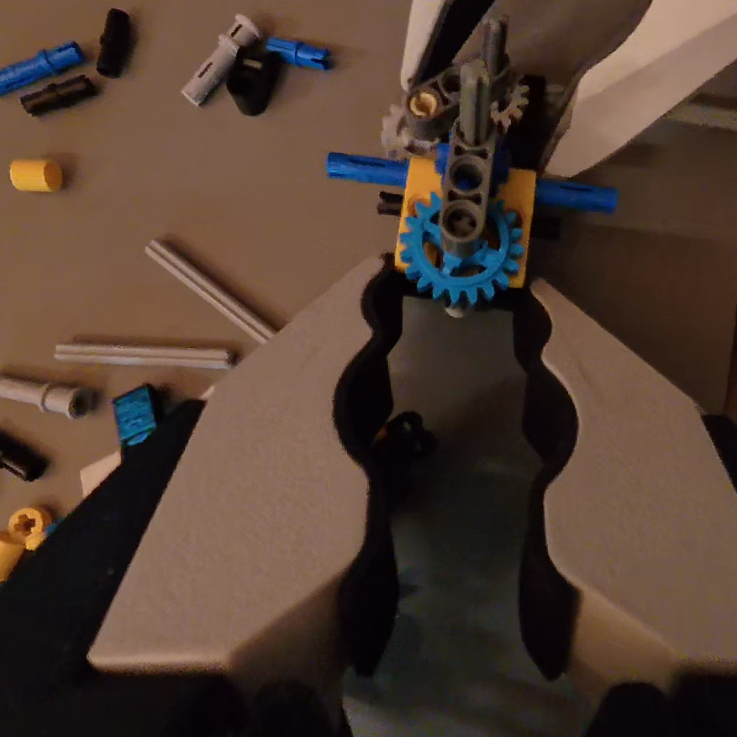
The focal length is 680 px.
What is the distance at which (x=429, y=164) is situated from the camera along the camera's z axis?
0.399ft

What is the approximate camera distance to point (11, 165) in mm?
169

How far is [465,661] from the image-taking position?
14.4cm

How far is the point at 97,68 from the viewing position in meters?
0.17

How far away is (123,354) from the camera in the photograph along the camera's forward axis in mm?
161

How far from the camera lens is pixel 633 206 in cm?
15.0

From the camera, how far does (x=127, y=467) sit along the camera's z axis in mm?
91

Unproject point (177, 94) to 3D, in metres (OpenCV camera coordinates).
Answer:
(-0.044, -0.068, 0.173)

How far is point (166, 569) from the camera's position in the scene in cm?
7.7

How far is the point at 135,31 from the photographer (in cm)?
17.7
